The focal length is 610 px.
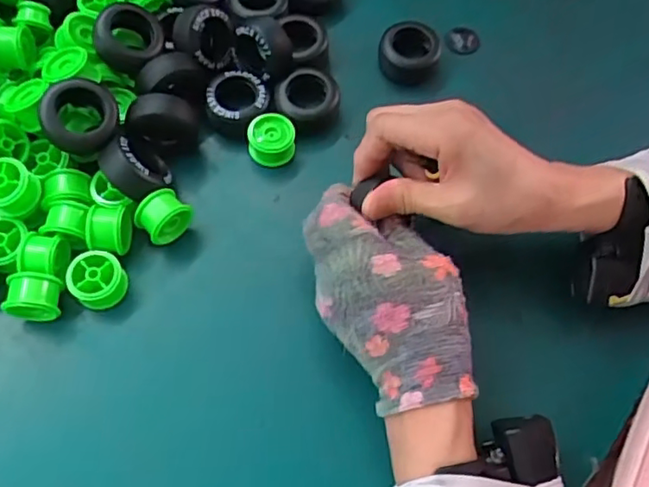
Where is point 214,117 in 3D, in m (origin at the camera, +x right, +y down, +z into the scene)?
(-0.081, -0.093, 0.449)

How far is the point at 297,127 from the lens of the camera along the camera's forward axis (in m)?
0.449

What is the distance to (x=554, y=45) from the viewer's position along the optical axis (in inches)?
20.24

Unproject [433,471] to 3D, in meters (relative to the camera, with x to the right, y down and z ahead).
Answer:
(0.056, 0.117, 0.314)

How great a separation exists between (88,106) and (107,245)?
0.101 metres

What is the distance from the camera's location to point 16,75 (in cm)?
44.5

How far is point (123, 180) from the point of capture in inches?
15.86

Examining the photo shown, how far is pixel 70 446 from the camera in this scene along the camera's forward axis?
37.8 cm

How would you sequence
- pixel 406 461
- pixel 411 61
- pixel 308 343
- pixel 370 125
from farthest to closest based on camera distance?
pixel 411 61
pixel 308 343
pixel 370 125
pixel 406 461

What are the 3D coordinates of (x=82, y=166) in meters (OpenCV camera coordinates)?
(-0.171, -0.055, 0.433)

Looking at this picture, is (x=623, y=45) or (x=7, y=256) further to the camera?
(x=623, y=45)

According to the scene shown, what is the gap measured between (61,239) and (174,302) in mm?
83

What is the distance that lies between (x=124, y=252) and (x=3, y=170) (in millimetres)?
90

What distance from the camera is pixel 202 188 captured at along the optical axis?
44.4 centimetres

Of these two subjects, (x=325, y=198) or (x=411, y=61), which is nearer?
(x=325, y=198)

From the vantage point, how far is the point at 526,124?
49.8 cm

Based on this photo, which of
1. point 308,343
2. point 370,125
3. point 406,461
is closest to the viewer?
point 406,461

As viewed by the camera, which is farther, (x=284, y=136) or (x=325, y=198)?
(x=284, y=136)

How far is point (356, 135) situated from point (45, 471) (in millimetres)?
307

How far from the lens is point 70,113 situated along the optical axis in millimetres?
423

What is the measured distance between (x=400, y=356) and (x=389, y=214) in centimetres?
9.1

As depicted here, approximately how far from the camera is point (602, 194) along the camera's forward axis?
1.205 feet

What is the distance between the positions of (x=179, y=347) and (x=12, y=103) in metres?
0.200
